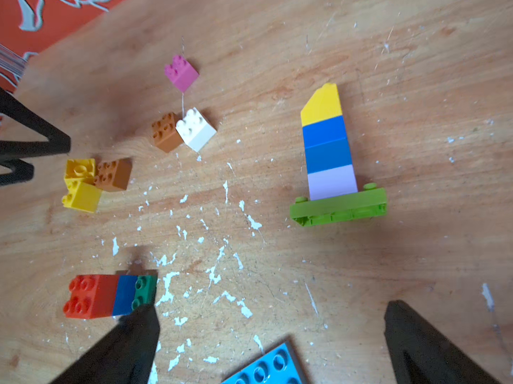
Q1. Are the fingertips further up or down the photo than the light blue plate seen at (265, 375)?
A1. Up.

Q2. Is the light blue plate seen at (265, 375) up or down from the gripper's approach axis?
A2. Down.

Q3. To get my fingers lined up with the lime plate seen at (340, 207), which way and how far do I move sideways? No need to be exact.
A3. 4 cm to the right.

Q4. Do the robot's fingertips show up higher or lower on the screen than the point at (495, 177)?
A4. Lower.

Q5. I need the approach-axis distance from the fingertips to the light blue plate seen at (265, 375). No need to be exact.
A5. About 3 cm.

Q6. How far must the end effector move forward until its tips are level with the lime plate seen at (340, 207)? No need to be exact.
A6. About 7 cm.

